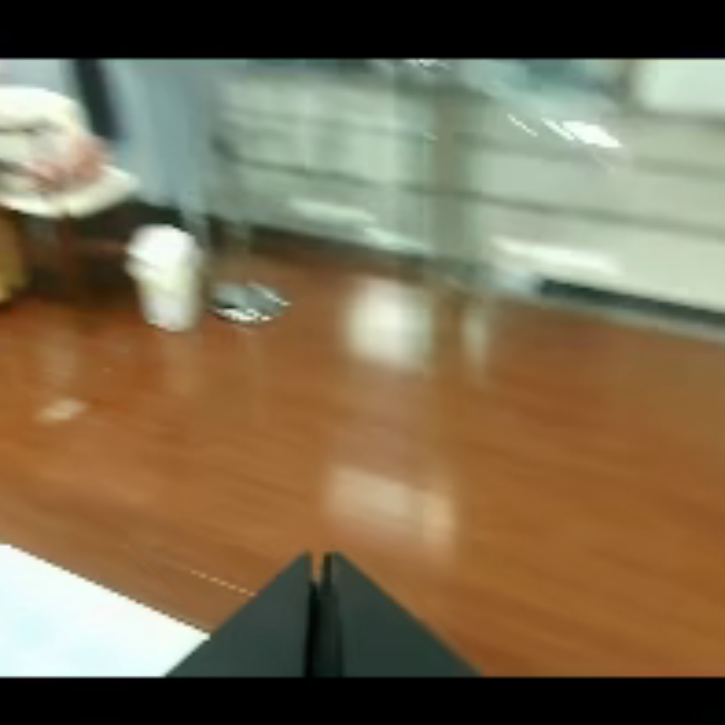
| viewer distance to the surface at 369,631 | 14.6cm. |
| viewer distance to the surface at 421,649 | 14.0cm. |
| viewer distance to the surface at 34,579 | 91.1cm. |
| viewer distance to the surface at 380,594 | 16.3cm. |
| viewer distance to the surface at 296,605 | 15.7cm. |
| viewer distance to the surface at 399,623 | 15.0cm. |
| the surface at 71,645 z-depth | 83.5cm. |
